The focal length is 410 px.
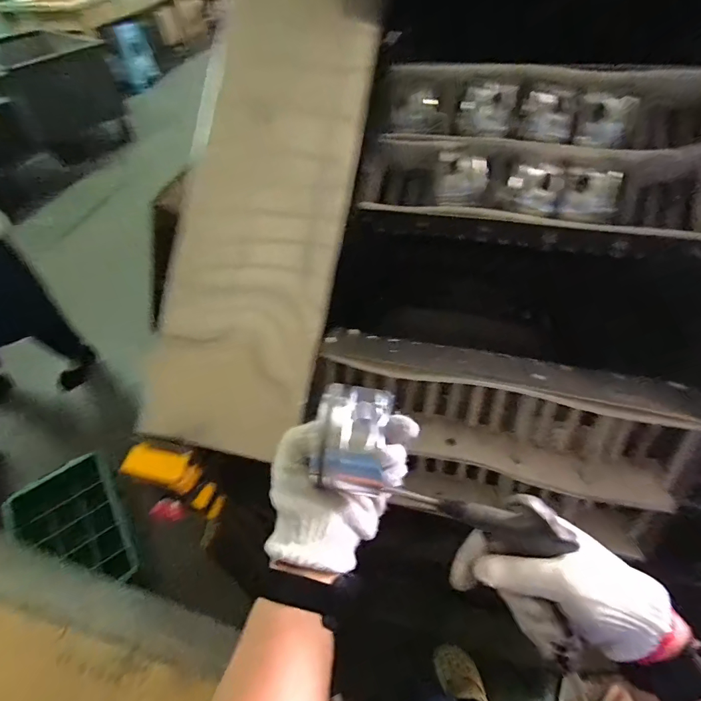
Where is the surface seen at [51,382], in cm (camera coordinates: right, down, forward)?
(-132.7, 14.3, 181.7)

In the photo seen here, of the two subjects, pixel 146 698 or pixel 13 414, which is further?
pixel 13 414

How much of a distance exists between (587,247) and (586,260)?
0.025 metres

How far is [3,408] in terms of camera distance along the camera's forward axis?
5.630ft

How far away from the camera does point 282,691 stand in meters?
0.277

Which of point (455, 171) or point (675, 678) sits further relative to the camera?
point (455, 171)

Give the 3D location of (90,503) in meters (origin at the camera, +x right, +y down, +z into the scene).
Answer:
(-0.886, 0.522, 1.393)

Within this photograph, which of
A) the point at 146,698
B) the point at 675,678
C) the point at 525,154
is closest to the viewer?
the point at 675,678

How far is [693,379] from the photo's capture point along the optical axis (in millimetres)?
487

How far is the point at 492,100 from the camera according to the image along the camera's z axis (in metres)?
0.522

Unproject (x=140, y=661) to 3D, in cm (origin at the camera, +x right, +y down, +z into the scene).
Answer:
(-23.6, 34.9, 45.9)

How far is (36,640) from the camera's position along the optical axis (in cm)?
88.7

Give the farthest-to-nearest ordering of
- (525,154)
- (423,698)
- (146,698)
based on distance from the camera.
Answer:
(423,698) > (525,154) > (146,698)

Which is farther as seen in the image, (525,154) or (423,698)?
(423,698)

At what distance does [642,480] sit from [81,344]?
7.069 ft

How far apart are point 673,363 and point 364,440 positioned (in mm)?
443

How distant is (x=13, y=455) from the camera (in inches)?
68.36

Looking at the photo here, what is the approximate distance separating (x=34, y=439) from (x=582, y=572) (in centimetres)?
219.3

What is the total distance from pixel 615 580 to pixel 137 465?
0.490 metres

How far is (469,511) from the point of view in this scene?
302 millimetres

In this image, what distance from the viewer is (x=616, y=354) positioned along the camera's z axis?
22.83 inches

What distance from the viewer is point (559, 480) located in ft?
1.639

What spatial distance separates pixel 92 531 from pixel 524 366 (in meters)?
1.484
